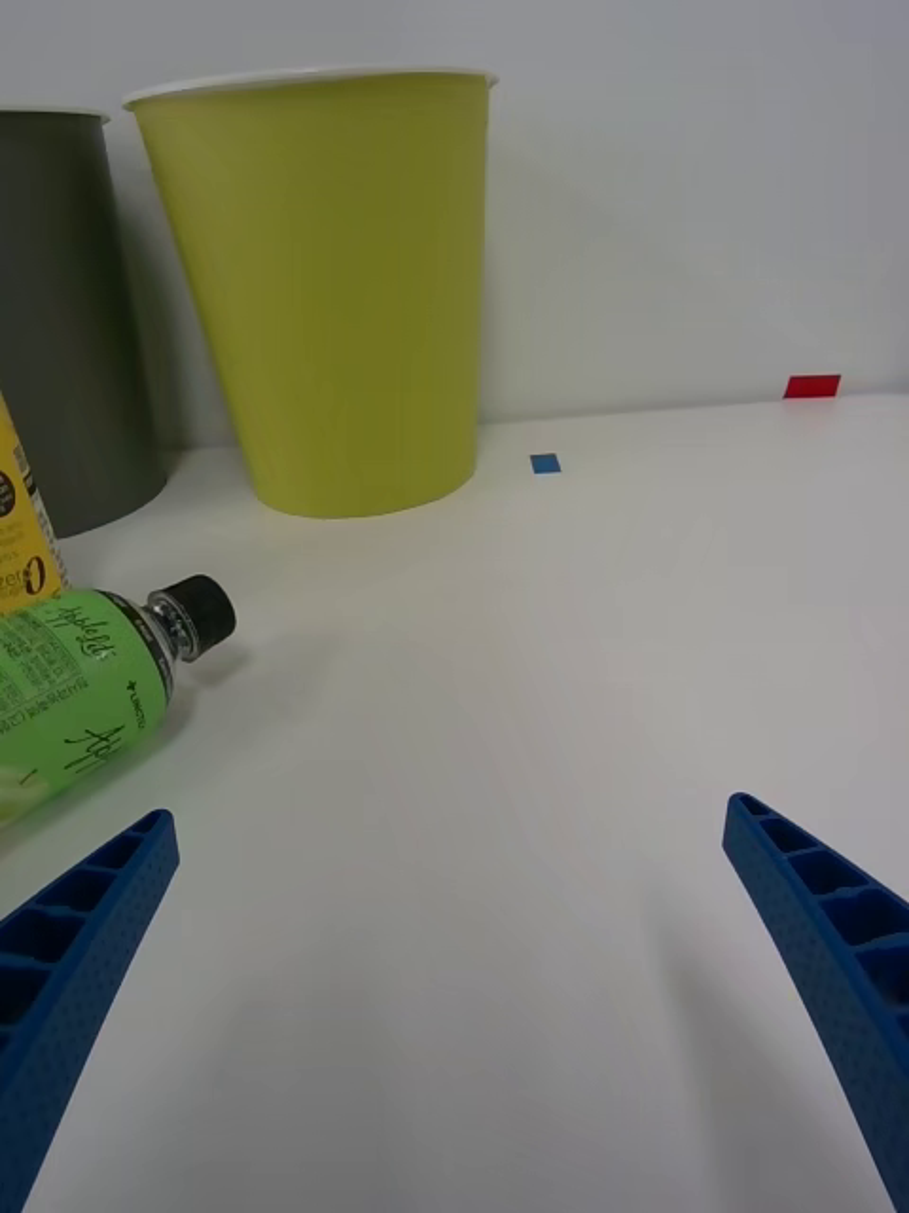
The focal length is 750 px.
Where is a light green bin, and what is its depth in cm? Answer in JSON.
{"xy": [328, 285], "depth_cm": 38.9}
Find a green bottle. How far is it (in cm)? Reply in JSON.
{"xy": [84, 690], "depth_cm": 24.6}
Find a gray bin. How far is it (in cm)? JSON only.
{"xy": [61, 313], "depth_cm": 41.9}
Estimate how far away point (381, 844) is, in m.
0.24
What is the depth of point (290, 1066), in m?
0.18
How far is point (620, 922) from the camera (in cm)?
20.9
